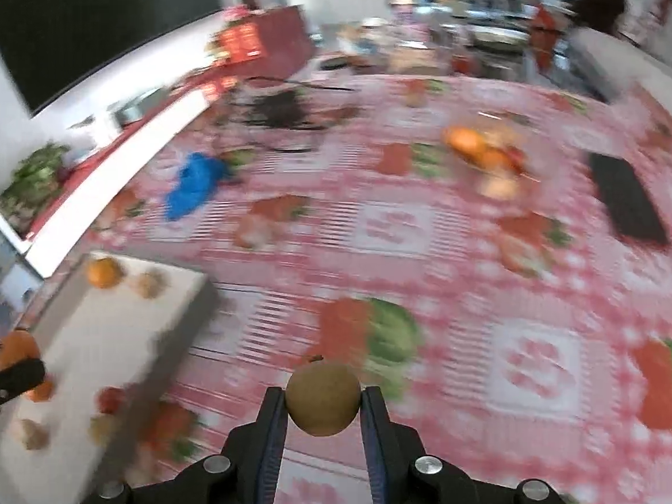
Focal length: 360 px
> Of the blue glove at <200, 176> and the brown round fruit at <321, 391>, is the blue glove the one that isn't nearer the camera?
yes
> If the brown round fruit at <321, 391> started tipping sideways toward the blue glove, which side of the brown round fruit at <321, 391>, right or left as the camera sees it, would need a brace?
left
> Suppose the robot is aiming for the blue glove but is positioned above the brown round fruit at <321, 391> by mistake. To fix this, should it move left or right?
left
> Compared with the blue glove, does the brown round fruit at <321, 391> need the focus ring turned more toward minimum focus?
yes
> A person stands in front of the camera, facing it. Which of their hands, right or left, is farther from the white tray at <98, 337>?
left
